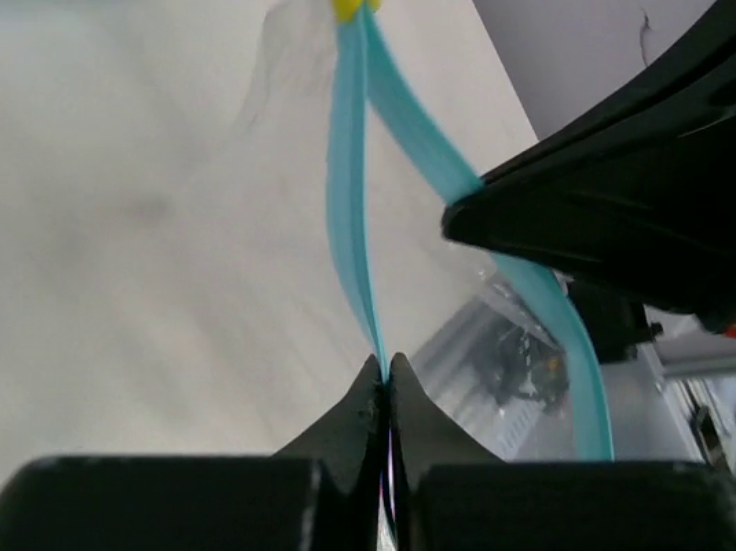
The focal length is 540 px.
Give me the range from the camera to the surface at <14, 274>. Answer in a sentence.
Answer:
That's 29.9cm.
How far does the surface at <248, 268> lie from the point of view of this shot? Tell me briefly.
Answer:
Roughly 39.4cm from the viewpoint.
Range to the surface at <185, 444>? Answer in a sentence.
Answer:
The depth is 33.6cm.
